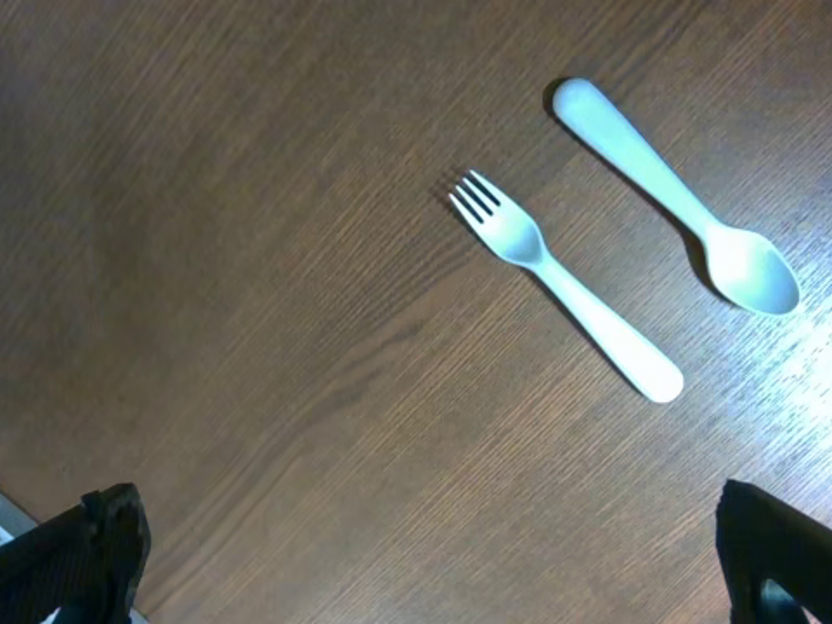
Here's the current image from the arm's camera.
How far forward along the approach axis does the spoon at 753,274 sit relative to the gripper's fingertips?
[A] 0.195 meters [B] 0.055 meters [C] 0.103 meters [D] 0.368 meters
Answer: [A]
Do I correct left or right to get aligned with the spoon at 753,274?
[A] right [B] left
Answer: [A]
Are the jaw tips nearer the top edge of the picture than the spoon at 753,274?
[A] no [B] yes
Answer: [A]
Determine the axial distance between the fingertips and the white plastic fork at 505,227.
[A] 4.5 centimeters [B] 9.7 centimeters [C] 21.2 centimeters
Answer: [C]
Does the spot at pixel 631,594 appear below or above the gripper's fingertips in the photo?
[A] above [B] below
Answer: [B]
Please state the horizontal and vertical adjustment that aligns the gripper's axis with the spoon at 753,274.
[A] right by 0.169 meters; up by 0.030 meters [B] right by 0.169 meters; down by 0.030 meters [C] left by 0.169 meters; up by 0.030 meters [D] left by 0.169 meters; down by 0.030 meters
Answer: [B]
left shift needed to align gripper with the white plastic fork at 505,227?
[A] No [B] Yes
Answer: [A]
